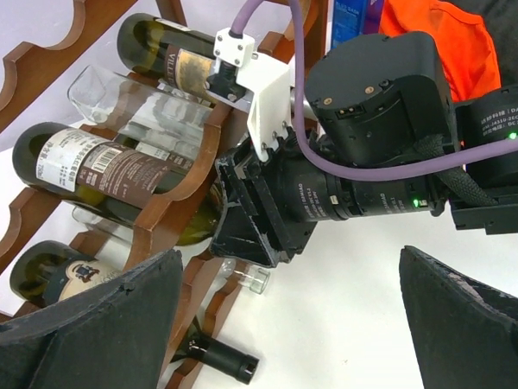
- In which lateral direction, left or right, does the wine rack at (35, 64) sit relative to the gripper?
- left
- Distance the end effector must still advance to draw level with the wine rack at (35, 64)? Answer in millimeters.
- 238 millimeters
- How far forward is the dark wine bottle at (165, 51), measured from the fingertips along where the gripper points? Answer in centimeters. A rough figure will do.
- 35 centimeters
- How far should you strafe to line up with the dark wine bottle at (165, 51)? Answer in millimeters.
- left: 153 millimeters
